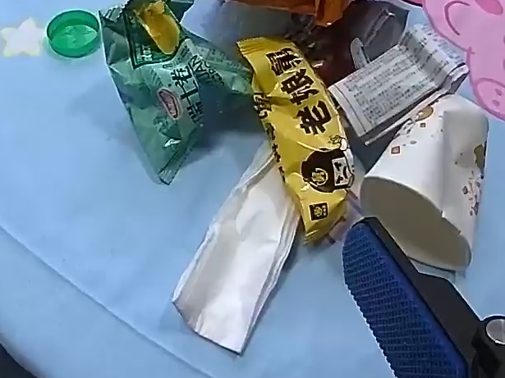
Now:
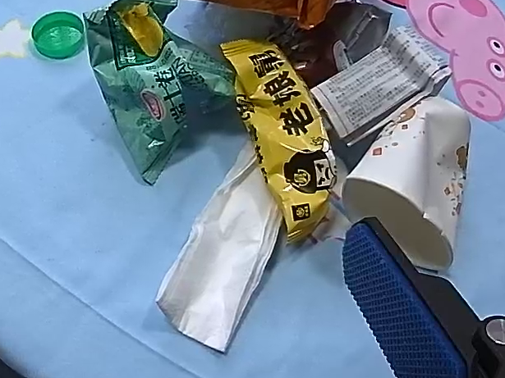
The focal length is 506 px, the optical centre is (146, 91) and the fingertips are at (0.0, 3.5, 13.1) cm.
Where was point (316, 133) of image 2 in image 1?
[333, 132]
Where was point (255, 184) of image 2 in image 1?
[272, 183]
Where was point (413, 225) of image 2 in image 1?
[428, 225]
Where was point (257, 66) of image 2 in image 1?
[274, 64]
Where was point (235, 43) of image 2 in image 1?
[251, 40]
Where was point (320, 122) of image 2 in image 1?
[338, 121]
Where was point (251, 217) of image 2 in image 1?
[268, 217]
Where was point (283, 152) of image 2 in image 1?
[301, 150]
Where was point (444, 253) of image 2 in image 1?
[461, 253]
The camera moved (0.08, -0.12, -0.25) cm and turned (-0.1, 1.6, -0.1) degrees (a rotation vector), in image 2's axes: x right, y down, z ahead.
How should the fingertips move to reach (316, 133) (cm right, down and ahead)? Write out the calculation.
In image 1: (333, 132)
Lens distortion: small
With the camera's turn undone = (333, 132) rotated by (0.1, -1.6, 0.1) degrees = (317, 131)
Shift in y = 131 - 133 = -2 px, too small to triangulate
Estimated depth ≈ 25.6 cm
Right of the camera ≈ 9.0 cm
Down from the camera ≈ 2.2 cm
From the fingertips = (right, down, depth) - fingertips = (9.0, 2.2, 25.6) - (0.0, 3.5, 13.1) = (9.0, -1.3, 12.5) cm
Between the fingers? no
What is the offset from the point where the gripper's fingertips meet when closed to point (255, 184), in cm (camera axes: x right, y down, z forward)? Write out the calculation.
In image 1: (272, 183)
Lens distortion: small
With the camera's turn undone = (272, 183) rotated by (0.1, -1.6, 0.1) degrees = (257, 182)
Shift in x = 257 - 255 = 2 px, too small to triangulate
Estimated depth ≈ 27.2 cm
Right of the camera ≈ 6.1 cm
Down from the camera ≈ 5.1 cm
From the fingertips = (right, down, depth) - fingertips = (6.1, 5.1, 27.2) - (0.0, 3.5, 13.1) = (6.1, 1.6, 14.1) cm
Between the fingers? no
